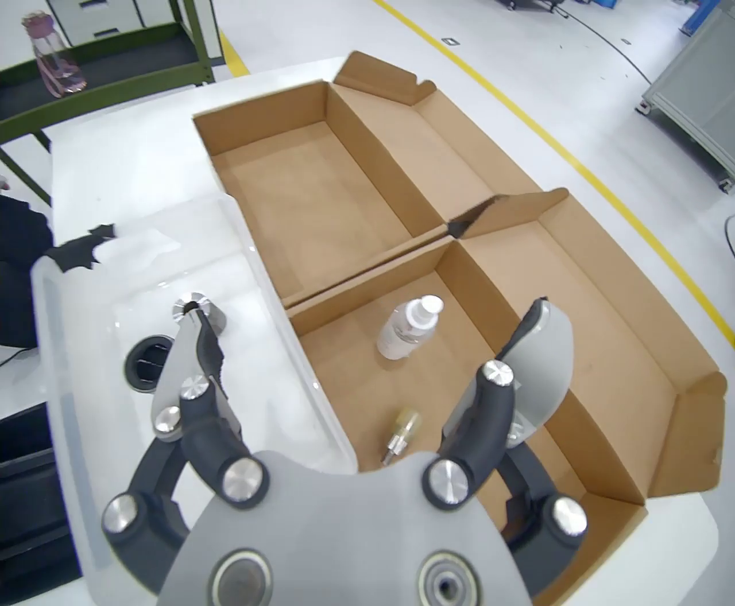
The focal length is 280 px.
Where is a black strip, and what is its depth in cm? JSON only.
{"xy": [86, 252], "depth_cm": 25.1}
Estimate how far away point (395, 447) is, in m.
0.27
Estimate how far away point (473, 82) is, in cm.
162.1
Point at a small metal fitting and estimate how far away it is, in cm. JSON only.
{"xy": [400, 433], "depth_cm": 27.2}
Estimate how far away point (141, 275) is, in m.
0.31
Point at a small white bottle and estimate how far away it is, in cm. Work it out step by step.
Location: (408, 327)
Opposite edges: (394, 310), (425, 341)
Size in pixels = sqrt((425 - 394)**2 + (341 - 310)**2) = 44 px
Real size ~ 3.8 cm
Depth = focal length * real size / size in pixels = 280 * 3.8 / 44 = 24.2 cm
